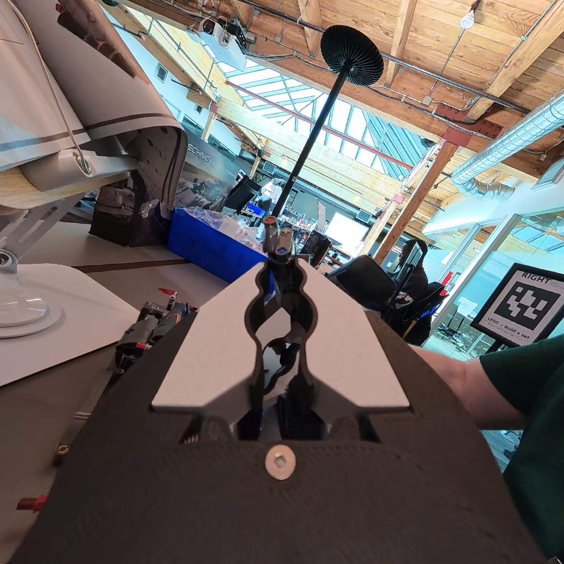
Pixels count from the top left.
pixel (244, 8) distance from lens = 367 centimetres
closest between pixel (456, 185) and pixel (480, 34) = Pixel (480, 34)
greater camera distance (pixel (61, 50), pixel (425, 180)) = Pixel (425, 180)
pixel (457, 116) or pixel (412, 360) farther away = Pixel (457, 116)
